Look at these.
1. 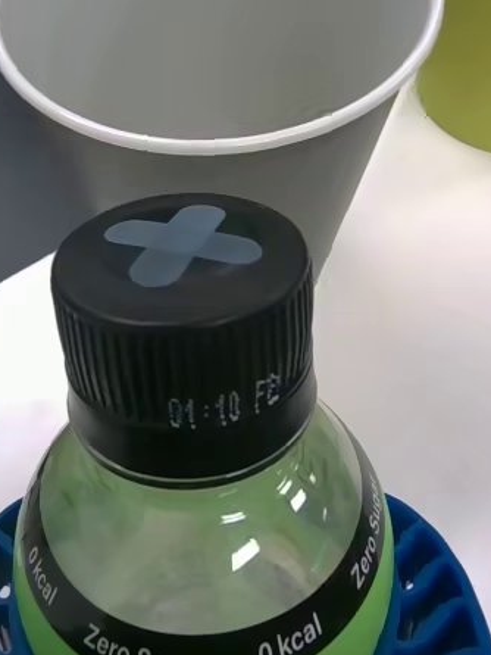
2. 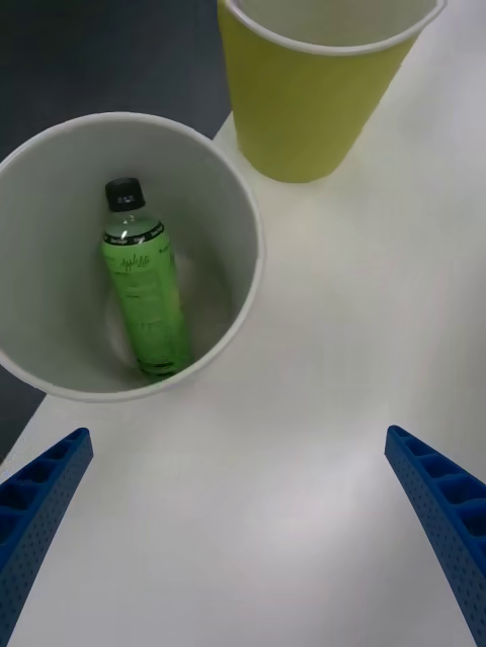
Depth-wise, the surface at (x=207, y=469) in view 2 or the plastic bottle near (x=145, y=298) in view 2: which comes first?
The plastic bottle near (x=145, y=298) in view 2
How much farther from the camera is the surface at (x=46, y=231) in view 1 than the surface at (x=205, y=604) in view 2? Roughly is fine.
894mm
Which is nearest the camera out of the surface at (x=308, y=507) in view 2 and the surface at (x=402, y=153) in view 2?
The surface at (x=308, y=507) in view 2
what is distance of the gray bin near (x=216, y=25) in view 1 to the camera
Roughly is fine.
377mm
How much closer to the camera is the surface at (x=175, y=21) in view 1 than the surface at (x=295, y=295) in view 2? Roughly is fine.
128mm
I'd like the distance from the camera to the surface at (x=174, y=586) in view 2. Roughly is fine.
429mm
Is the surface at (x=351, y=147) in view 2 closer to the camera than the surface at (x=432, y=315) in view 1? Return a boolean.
False
